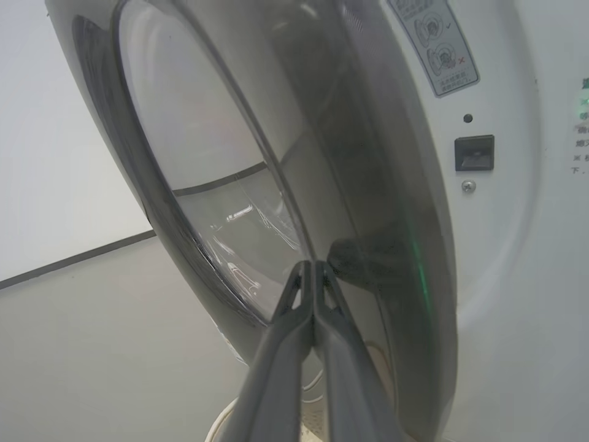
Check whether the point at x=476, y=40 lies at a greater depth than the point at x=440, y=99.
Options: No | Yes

No

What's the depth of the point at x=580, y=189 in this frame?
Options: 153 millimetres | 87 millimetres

153 millimetres

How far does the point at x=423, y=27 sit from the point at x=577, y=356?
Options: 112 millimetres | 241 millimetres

241 millimetres

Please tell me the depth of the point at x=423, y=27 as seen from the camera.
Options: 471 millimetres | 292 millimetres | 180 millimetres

180 millimetres

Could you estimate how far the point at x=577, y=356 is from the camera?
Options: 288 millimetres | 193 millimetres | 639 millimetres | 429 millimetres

193 millimetres

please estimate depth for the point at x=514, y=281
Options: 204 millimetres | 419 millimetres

204 millimetres

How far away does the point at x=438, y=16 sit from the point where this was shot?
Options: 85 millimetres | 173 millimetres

173 millimetres

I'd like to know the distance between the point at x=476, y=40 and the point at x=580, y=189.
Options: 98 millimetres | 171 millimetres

98 millimetres

